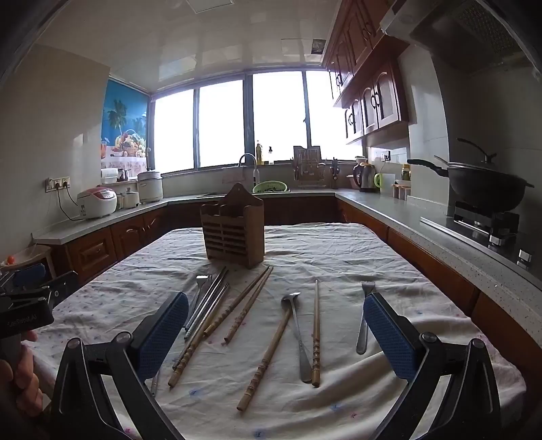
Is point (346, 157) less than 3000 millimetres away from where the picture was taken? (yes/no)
yes
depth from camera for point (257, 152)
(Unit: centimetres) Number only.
202.5
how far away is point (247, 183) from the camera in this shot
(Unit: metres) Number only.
2.098
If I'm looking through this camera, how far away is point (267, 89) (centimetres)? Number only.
201.9
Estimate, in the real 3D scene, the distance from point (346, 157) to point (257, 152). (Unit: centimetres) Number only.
97.7
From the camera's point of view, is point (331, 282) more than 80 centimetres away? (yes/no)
no
